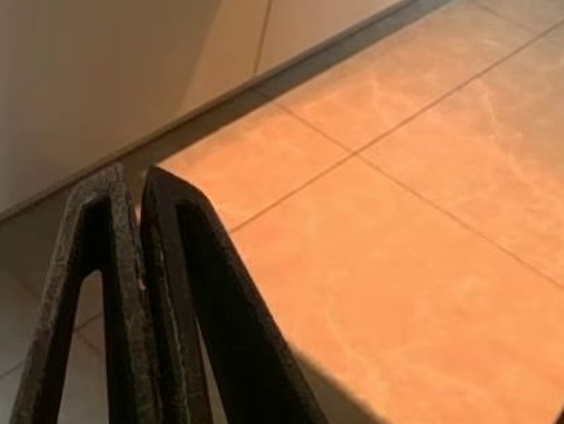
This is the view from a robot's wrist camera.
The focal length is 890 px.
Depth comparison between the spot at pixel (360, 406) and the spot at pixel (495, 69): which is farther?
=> The spot at pixel (495, 69)
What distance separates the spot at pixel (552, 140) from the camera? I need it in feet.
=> 5.3 ft
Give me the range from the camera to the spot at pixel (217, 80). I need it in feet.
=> 4.5 ft
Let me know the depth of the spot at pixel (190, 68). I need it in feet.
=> 4.2 ft
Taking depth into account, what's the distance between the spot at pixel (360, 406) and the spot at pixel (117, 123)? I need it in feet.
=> 1.6 ft
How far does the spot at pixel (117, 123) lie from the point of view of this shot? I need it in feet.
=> 4.0 ft
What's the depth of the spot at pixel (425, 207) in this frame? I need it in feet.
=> 4.7 ft
